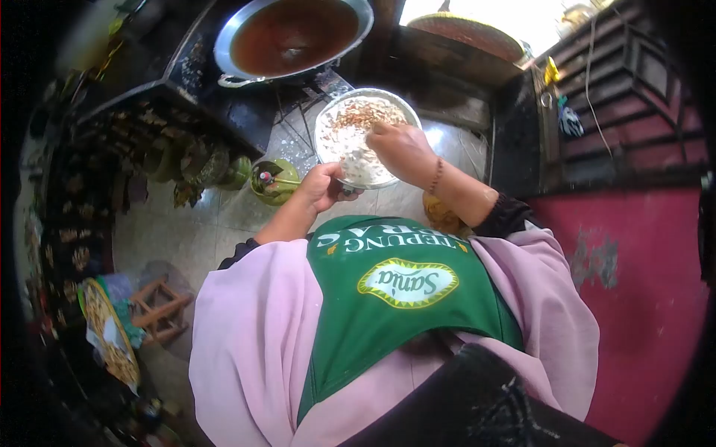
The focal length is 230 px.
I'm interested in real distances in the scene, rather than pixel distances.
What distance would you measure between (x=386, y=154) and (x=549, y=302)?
0.276m

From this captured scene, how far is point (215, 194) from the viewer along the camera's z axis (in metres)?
1.279

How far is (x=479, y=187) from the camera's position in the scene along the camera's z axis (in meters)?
0.299

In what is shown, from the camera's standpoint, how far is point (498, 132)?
1.141m

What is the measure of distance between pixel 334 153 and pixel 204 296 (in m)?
0.319

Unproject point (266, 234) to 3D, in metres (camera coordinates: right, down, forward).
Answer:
(-0.159, 0.011, 0.349)

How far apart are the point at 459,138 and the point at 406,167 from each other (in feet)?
4.216

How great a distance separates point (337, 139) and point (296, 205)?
145 mm

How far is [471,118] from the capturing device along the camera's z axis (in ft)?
4.116

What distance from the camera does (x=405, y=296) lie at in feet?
0.762

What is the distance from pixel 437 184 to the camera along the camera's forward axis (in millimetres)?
308

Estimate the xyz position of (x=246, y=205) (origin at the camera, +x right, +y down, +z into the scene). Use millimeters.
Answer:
(-746, -146, 1304)

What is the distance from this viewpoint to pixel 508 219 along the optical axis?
0.282 meters

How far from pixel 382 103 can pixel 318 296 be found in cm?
35.1

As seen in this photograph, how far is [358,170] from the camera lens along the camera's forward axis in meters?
0.403

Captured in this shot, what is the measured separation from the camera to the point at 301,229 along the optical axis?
1.215 feet

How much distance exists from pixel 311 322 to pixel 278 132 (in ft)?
4.564

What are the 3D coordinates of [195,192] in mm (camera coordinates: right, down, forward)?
(-1122, -241, 1208)
